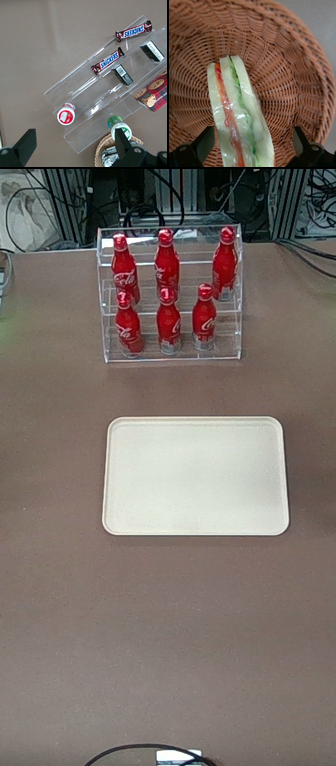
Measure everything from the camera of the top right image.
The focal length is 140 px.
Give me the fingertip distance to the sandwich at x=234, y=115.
1.4 inches

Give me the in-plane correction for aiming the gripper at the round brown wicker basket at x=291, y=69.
2.0 inches right, 2.7 inches up

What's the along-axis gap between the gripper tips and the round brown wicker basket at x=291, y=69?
1.8 inches

